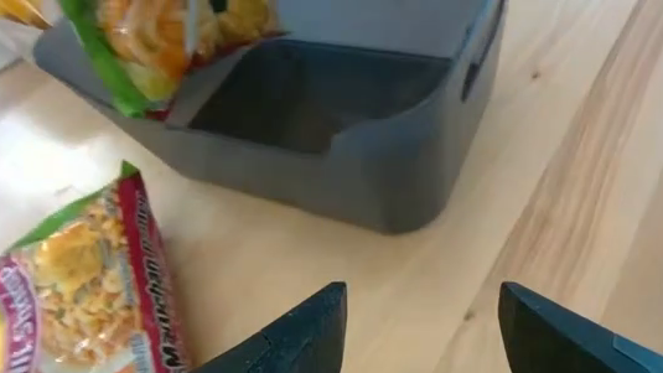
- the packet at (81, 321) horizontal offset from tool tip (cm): 13.1 to the left
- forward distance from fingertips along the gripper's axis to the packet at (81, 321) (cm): 3.9
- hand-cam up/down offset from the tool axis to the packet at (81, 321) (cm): 3.4 down
